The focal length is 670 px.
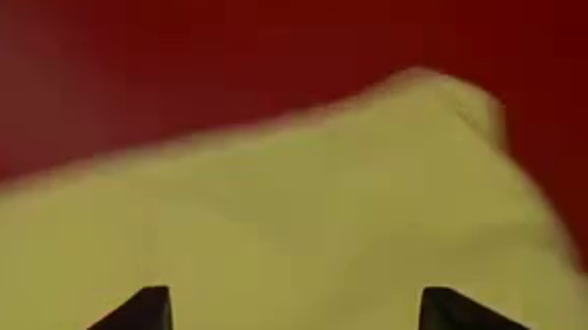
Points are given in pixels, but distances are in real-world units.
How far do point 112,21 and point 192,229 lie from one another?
10.7 centimetres

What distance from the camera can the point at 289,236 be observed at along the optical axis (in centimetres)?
28.8

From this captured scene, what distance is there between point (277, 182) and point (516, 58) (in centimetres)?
12.1

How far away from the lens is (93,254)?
0.917 ft

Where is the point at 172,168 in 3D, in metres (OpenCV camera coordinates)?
(-0.055, 0.001, 0.293)

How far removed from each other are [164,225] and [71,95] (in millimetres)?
76

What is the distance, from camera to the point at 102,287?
0.905 feet

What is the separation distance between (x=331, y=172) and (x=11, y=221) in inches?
5.58

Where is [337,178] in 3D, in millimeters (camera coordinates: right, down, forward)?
(18, 6, 295)

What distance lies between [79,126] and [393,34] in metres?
0.149

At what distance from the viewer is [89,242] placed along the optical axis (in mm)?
281

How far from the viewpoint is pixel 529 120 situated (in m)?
0.305

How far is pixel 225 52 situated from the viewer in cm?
31.0

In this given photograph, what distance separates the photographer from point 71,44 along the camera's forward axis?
1.009 feet

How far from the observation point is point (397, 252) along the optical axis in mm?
286

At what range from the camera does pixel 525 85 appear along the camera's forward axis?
0.309 metres

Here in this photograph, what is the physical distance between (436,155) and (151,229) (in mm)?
128

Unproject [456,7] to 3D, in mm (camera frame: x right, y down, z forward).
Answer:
(73, -72, 319)
